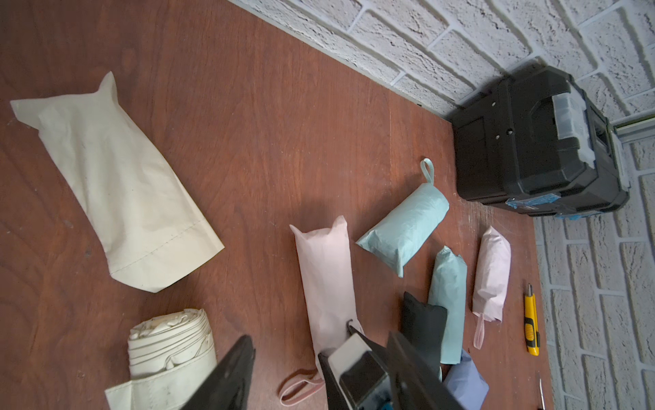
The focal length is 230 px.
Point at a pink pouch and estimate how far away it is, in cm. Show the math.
Position in the image: (494, 258)
Opposite edges: (475, 286), (506, 290)
Size in the image = √((506 - 475)² + (290 - 286)²) = 31 px
Physical size ≈ 5.9 cm
Depth = focal length · physical size / size in the image = 230 · 5.9 / 31 = 43.8 cm
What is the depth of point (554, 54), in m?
0.39
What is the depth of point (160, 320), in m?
0.19
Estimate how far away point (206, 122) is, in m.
0.26
